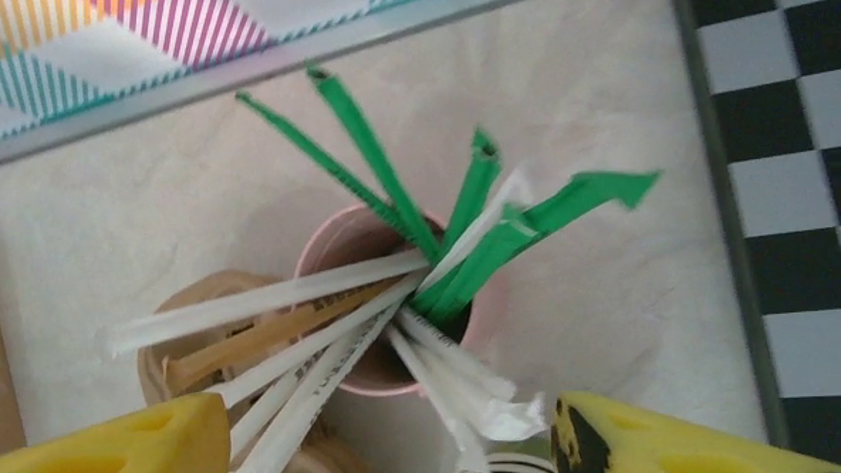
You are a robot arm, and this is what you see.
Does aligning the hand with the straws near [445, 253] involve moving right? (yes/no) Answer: yes
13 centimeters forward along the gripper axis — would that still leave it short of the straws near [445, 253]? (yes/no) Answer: yes
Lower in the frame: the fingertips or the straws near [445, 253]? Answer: the fingertips
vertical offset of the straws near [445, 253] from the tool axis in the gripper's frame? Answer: 6.4 centimeters down
